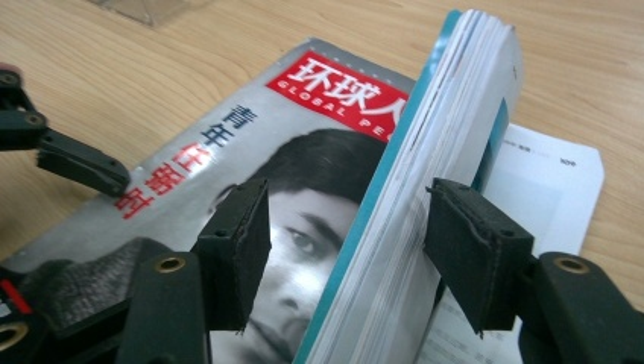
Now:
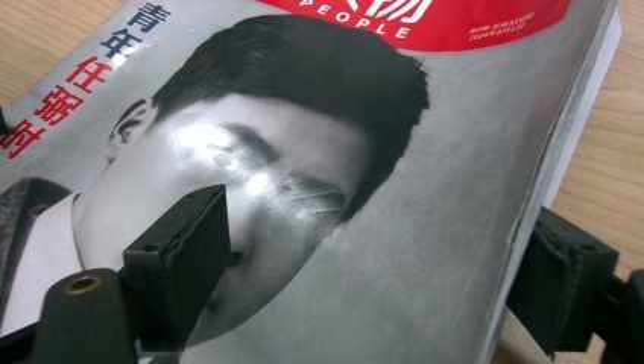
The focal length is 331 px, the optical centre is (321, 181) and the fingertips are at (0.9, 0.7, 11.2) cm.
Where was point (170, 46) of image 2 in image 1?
[257, 142]
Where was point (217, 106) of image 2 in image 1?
[296, 198]
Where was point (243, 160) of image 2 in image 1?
[316, 243]
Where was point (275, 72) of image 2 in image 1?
[341, 176]
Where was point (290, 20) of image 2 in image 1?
[353, 136]
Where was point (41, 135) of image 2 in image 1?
[150, 203]
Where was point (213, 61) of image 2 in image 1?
[292, 160]
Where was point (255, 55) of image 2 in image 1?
[326, 160]
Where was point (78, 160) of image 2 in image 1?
[182, 227]
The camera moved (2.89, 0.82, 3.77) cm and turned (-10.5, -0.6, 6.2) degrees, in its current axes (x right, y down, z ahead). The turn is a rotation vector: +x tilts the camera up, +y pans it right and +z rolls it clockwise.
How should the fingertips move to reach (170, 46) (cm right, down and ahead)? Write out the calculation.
Match in image 1: (257, 142)
Lens distortion: small
Corrected for the turn = (257, 142) rotated by (10.5, 0.6, -6.2) degrees = (251, 86)
Shift in x = 251 - 170 = 81 px
Pixels from centre = 251 - 321 = -70 px
Depth = (focal length * move right - pixels from centre * move ahead) / shift = (331 * 2.89 - (-70) * 3.77) / 81 = (956.59 - (-263.9)) / 81 = 1220.49 / 81 = 15.1 cm
Right of the camera = (x - centre x) * depth / focal length = (170 - 321) * 15.1 / 331 = -6.9 cm
Down from the camera = (y - centre y) * depth / focal length = (46 - 181) * 15.1 / 331 = -6.2 cm
Offset = (right, down, depth) - fingertips = (-6.9, -6.2, 15.1) - (0.9, 0.7, 11.2) = (-7.8, -6.9, 3.9) cm
Between the fingers? no
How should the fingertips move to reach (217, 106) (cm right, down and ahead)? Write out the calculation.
Match in image 1: (296, 198)
Lens distortion: small
Corrected for the turn = (296, 198) rotated by (10.5, 0.6, -6.2) degrees = (298, 140)
Shift in x = 298 - 217 = 81 px
Pixels from centre = 298 - 321 = -23 px
Depth = (focal length * move right - pixels from centre * move ahead) / shift = (331 * 2.89 - (-23) * 3.77) / 81 = (956.59 - (-86.71)) / 81 = 1043.3 / 81 = 12.9 cm
Right of the camera = (x - centre x) * depth / focal length = (217 - 321) * 12.9 / 331 = -4.1 cm
Down from the camera = (y - centre y) * depth / focal length = (106 - 181) * 12.9 / 331 = -2.9 cm
Offset = (right, down, depth) - fingertips = (-4.1, -2.9, 12.9) - (0.9, 0.7, 11.2) = (-5.0, -3.6, 1.7) cm
Between the fingers? no
